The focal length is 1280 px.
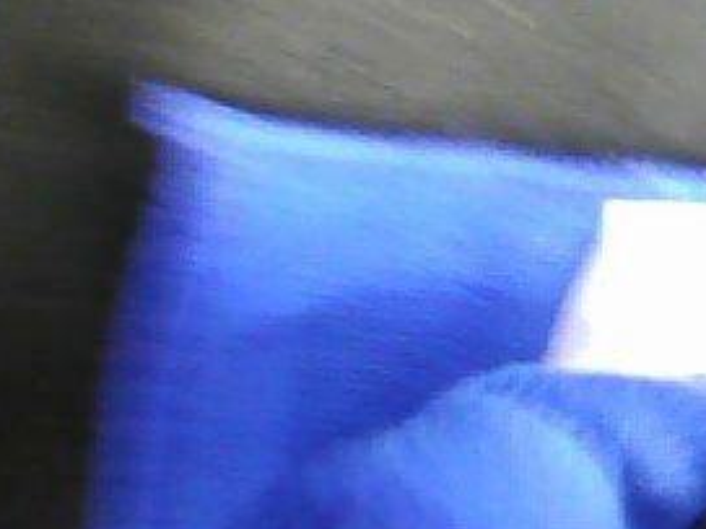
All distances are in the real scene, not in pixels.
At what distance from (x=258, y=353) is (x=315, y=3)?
0.124 feet

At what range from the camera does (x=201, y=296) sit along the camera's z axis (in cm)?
13.4

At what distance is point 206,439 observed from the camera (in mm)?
137

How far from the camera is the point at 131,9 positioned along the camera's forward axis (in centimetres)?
12.6

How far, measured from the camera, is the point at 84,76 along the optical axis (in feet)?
0.411

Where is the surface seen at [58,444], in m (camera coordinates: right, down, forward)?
(-0.030, 0.019, 0.130)

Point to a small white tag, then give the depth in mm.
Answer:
(673, 291), 157 mm

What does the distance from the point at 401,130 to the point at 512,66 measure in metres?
0.016

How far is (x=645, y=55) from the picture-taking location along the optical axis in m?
0.154

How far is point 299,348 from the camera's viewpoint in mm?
140

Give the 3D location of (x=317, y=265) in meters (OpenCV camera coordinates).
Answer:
(-0.004, 0.000, 0.139)

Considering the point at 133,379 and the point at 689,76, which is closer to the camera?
the point at 133,379

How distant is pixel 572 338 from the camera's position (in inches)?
5.99

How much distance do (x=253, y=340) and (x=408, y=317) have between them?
0.062 feet

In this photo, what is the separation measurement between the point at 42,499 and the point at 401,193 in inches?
1.99

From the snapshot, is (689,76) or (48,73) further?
(689,76)

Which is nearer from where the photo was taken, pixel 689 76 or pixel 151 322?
pixel 151 322

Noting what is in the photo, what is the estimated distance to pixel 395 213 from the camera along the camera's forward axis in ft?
0.465
